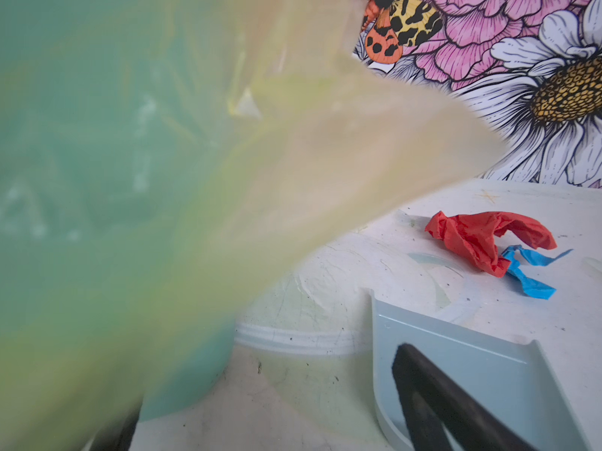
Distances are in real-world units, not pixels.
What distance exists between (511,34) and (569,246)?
0.254m

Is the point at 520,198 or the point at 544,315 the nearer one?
the point at 544,315

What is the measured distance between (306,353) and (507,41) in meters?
0.431

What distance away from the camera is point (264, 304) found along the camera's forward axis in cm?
23.8

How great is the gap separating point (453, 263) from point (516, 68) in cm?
27.1

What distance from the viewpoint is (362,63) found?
0.367 metres

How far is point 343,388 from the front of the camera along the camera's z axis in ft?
0.641

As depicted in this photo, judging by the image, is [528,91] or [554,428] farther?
[528,91]

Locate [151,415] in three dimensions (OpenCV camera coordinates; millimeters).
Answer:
(-102, 120, 165)

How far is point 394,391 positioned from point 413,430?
0.124 meters

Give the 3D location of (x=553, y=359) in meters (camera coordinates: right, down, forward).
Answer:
(0.201, 0.101, 0.233)

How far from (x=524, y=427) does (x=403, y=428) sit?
8.2 cm

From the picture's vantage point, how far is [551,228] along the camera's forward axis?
0.362 metres

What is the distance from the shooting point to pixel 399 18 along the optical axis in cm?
33.5

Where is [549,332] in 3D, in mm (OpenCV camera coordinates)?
(213, 86, 250)

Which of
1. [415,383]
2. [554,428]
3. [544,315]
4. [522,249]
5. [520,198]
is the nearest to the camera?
[415,383]

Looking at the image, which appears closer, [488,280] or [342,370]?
[342,370]

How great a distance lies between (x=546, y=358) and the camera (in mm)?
218

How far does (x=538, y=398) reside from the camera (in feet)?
0.682

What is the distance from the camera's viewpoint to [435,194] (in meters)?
0.403

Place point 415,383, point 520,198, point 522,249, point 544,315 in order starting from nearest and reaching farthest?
point 415,383 → point 544,315 → point 522,249 → point 520,198

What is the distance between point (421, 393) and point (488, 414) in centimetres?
1.9

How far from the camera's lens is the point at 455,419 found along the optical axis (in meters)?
0.071
